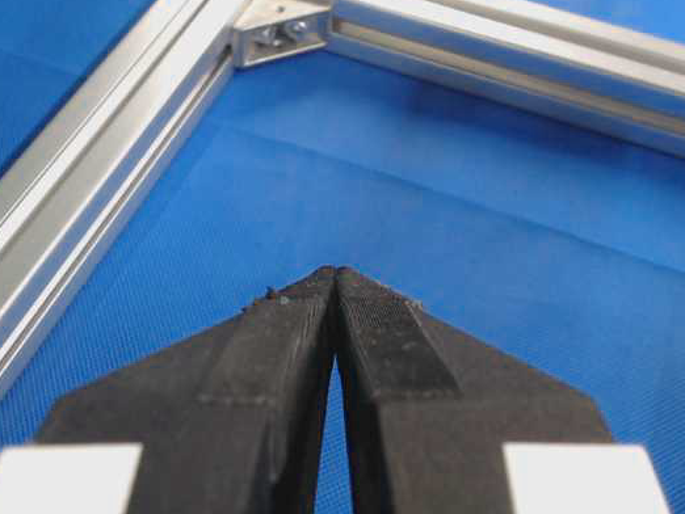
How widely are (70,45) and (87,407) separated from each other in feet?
0.898

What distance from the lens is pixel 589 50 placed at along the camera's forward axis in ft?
0.959

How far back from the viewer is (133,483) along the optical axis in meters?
0.067

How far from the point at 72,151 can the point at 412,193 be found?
0.112 metres

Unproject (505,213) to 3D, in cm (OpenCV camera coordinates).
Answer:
(5.5, -1.5, 28.5)

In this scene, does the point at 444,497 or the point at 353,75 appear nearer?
the point at 444,497

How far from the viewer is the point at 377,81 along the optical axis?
0.320 m

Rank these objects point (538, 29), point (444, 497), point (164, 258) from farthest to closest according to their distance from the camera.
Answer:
point (538, 29) → point (164, 258) → point (444, 497)

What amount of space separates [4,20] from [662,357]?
0.272 m

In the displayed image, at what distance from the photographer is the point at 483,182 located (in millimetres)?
293

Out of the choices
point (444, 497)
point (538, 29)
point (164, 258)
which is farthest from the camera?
point (538, 29)

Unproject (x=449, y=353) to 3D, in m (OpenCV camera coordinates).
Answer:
(0.012, 0.011, 0.095)

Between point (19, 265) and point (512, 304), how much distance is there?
0.147 metres

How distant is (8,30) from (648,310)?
0.257 metres

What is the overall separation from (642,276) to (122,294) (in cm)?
16.6

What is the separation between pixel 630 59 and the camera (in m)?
0.292

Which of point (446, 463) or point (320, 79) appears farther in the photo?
point (320, 79)

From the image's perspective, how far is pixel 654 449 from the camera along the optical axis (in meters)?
0.237

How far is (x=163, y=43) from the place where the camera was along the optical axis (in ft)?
0.953

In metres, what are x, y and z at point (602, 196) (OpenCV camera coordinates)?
(0.091, -0.021, 0.293)

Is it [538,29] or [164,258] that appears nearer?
[164,258]

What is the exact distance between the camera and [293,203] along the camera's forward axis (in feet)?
0.918

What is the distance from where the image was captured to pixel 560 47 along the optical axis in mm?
292
